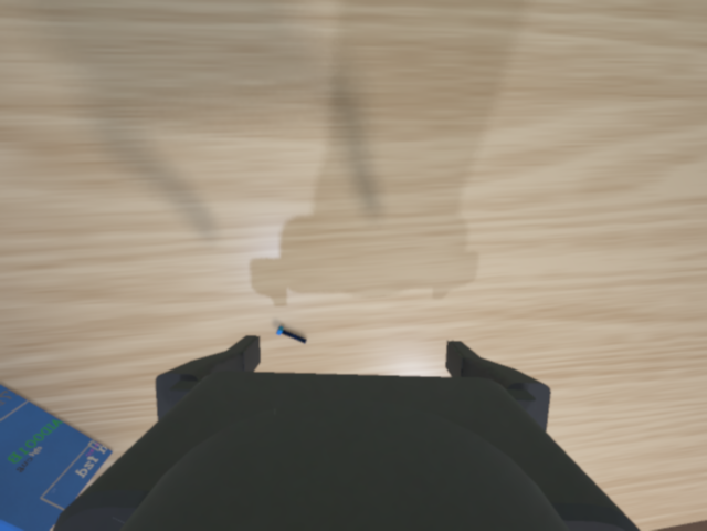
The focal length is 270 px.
The bolt at pixel (291,334) lies at a distance from point (81,397) of about 15.2 cm.
Point (264,147) lies at a distance from point (8,475) of about 24.0 cm.
Point (72,370) lies at a distance from point (508,149) of about 32.7 cm.
Point (668,80) lies at a distance from point (160,356) of about 39.0 cm.
The camera's distance to the bolt at pixel (291,334) comes out to 19.0 cm.
